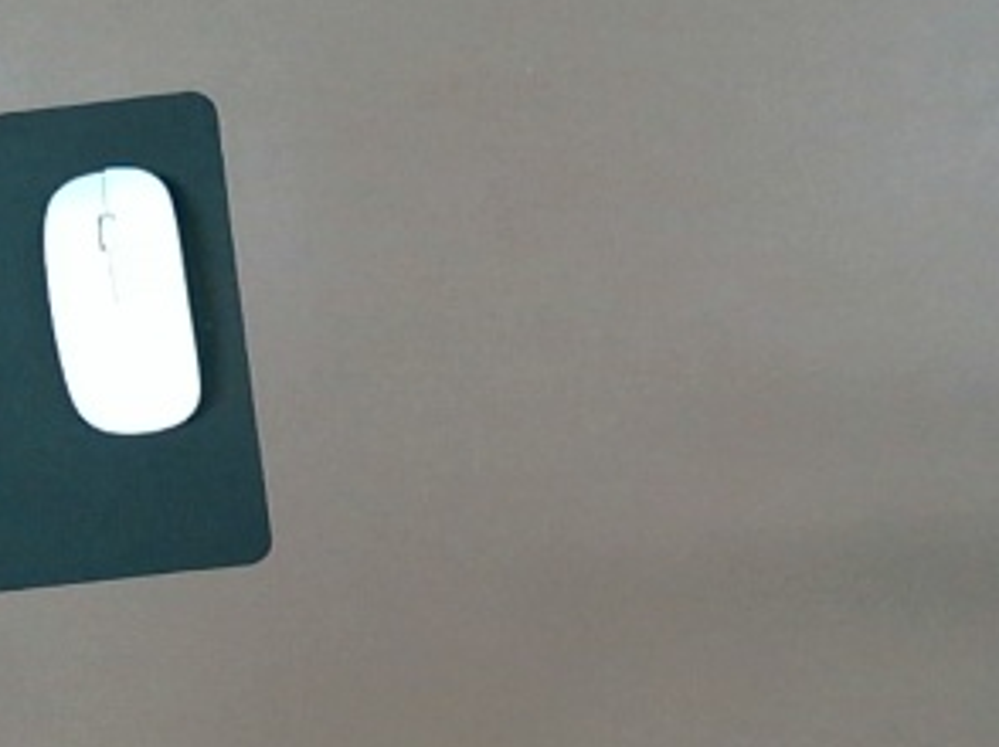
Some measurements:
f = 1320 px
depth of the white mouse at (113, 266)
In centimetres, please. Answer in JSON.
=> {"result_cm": 56.3}
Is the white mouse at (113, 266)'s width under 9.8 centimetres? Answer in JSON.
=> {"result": true}
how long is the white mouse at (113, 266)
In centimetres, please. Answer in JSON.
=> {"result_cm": 11.2}
